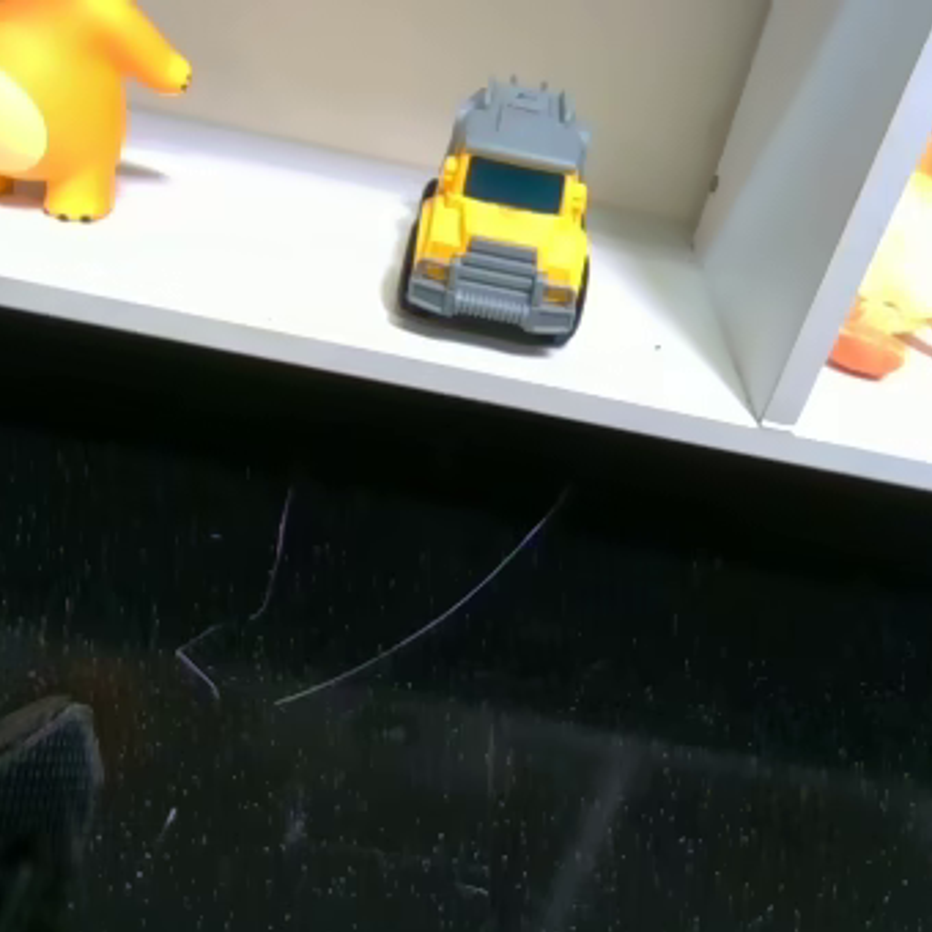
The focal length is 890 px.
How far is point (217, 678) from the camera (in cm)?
29.4
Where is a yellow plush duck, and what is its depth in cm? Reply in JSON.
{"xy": [922, 275], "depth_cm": 34.4}
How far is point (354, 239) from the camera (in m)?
0.358
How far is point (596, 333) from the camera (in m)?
0.332
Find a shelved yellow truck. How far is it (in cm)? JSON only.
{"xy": [497, 264], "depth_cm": 27.9}
